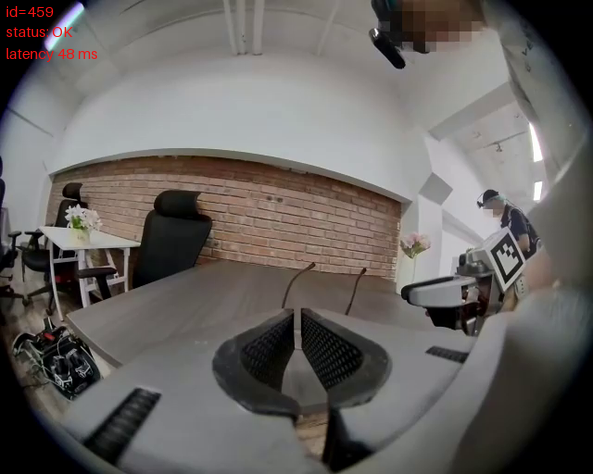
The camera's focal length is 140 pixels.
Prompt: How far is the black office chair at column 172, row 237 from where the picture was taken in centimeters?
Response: 66.0 cm.

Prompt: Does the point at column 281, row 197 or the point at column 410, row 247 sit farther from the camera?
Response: The point at column 281, row 197.

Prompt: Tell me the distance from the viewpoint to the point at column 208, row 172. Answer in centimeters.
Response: 83.9 cm.

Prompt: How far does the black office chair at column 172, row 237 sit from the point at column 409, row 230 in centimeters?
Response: 173.4 cm.

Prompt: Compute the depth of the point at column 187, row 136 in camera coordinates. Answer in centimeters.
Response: 68.4 cm.

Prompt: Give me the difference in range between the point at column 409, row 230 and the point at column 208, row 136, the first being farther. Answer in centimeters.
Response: 31.3 cm.

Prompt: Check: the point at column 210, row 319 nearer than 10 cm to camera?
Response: Nope.

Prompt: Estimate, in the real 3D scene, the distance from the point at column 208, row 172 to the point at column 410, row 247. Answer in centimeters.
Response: 130.1 cm.

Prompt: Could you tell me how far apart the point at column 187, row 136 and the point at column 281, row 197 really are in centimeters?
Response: 80.7 cm.

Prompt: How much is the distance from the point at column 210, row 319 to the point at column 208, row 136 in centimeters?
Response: 105.3 cm.

